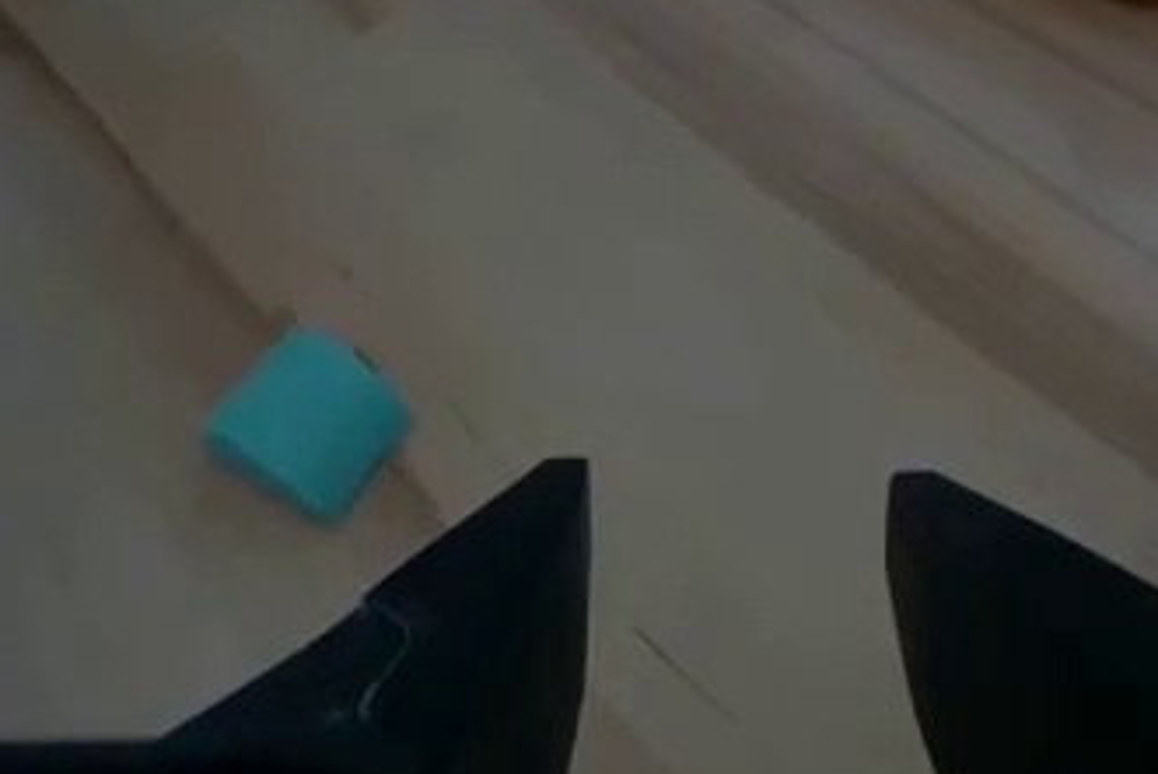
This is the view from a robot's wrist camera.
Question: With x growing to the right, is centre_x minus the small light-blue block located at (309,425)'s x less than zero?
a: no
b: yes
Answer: a

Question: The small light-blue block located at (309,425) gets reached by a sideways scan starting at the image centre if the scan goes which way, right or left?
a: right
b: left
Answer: b

